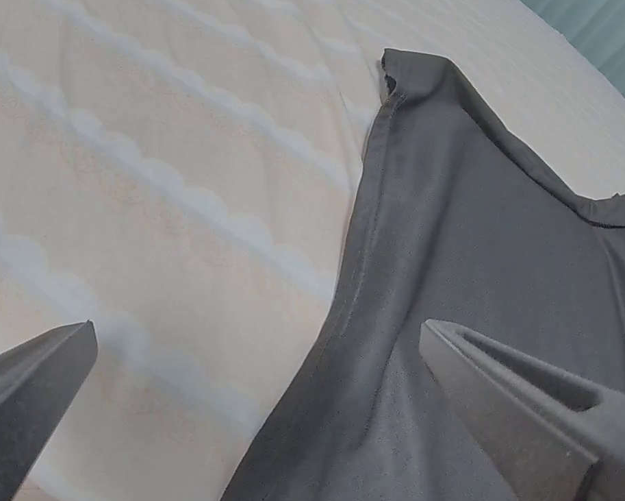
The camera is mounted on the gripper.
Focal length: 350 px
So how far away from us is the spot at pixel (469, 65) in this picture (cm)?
41.6
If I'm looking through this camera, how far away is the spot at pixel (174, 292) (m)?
0.163
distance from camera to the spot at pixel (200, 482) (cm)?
14.3
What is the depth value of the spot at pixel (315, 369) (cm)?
17.7
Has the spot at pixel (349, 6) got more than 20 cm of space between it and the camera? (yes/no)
Yes.
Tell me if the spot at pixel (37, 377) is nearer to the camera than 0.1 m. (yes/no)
Yes.
